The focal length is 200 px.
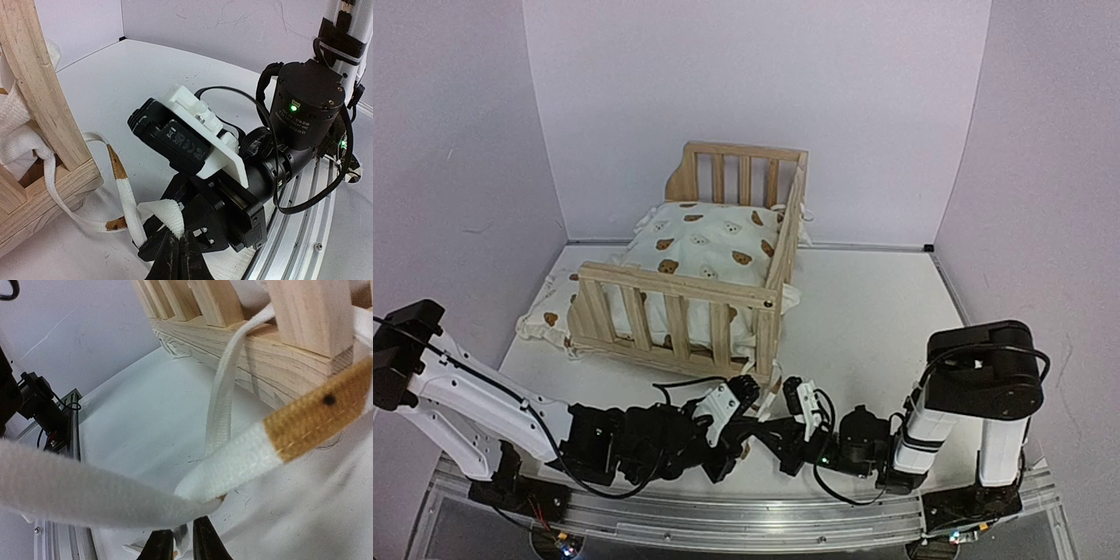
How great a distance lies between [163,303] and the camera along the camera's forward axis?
231 millimetres

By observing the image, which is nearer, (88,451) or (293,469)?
(293,469)

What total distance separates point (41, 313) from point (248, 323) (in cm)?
62.6

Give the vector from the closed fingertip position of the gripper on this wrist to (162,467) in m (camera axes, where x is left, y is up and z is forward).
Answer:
(0.023, -0.001, 0.125)

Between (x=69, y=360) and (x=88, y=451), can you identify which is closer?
(x=88, y=451)

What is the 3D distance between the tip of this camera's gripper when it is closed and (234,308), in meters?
0.120

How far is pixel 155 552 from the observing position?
2.38 inches

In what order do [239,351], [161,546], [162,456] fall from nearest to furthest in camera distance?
1. [161,546]
2. [239,351]
3. [162,456]

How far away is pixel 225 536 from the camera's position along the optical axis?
135 millimetres

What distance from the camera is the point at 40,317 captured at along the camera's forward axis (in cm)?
43.2

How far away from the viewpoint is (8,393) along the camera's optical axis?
3.54 inches

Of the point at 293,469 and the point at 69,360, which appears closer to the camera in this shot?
the point at 293,469

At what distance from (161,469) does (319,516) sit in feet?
0.541

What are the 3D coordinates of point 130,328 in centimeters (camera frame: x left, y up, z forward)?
(16.7, 29.6, 58.7)

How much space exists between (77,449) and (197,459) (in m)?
0.236

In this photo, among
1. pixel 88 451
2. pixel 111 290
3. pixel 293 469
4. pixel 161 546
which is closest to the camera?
pixel 161 546

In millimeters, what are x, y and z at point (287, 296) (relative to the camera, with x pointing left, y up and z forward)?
(-34, 40, 50)

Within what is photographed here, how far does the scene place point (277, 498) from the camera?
0.141 m

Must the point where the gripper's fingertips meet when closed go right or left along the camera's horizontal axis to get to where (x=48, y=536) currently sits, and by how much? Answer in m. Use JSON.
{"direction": "left", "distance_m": 0.166}

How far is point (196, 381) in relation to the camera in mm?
343

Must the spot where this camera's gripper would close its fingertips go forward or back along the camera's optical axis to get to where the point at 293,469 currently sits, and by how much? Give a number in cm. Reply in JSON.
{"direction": "forward", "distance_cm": 5.9}

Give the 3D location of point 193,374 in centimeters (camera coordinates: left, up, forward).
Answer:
(-2.0, 8.6, 36.9)

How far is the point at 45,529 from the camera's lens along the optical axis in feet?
0.618

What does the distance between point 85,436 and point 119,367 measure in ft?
1.096

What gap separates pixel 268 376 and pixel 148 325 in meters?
0.617

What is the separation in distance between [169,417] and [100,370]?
417 mm

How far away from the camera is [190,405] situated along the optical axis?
0.293m
